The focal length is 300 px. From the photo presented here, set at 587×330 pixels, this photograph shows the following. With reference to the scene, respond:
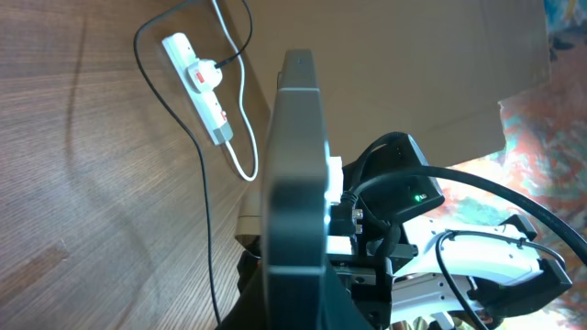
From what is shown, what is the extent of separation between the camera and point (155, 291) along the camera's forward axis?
33.3 cm

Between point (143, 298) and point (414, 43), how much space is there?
0.857m

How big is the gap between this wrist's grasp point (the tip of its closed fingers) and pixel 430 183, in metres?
0.157

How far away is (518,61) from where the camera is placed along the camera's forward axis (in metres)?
0.814

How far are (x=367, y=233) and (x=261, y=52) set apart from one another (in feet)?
2.566

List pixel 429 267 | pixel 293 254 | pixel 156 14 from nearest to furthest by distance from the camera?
pixel 293 254, pixel 429 267, pixel 156 14

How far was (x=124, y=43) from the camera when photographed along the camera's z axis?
16.06 inches

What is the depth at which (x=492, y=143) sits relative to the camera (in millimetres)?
901

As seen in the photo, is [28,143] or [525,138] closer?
[28,143]

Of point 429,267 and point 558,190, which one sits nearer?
point 429,267

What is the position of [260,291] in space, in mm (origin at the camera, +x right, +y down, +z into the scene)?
(-8, 29, 69)

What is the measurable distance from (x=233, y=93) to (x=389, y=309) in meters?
0.618

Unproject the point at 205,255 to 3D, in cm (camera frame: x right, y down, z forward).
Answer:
(-13.0, 13.2, 43.6)

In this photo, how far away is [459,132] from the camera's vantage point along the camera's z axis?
35.44 inches

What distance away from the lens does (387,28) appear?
818 mm

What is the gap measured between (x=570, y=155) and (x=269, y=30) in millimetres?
2536

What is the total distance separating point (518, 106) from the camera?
7.061ft

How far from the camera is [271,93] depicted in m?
0.935

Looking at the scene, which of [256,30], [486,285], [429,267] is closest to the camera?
[429,267]

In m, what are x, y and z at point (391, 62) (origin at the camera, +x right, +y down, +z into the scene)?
(0.276, -0.294, 0.847)

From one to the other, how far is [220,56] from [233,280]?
511mm

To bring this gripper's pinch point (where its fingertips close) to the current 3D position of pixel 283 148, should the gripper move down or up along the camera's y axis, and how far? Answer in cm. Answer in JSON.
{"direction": "up", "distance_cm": 3.7}

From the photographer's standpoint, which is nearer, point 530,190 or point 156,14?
point 156,14

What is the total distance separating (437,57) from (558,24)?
1.856m

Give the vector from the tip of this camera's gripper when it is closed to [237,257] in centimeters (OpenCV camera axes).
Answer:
(-9.8, 12.4, 41.6)

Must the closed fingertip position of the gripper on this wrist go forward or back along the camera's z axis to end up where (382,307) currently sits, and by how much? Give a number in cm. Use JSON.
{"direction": "forward", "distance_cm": 10.2}

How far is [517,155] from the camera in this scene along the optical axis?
2255mm
